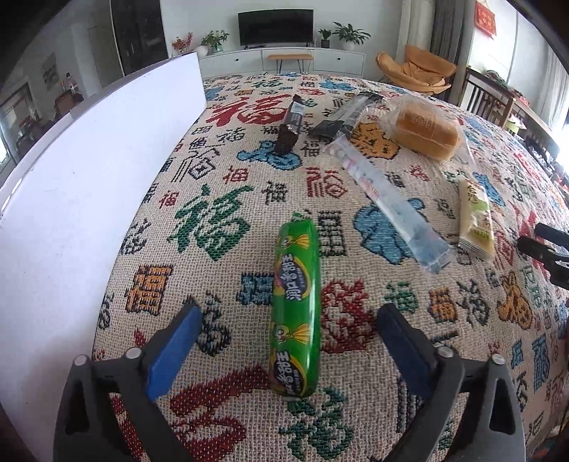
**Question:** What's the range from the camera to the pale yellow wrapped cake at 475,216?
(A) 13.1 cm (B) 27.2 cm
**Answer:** A

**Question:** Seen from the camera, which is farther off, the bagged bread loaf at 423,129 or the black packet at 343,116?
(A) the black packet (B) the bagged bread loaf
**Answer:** A

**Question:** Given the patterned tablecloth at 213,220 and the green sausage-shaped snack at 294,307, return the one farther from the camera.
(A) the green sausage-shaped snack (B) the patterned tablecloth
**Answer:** B

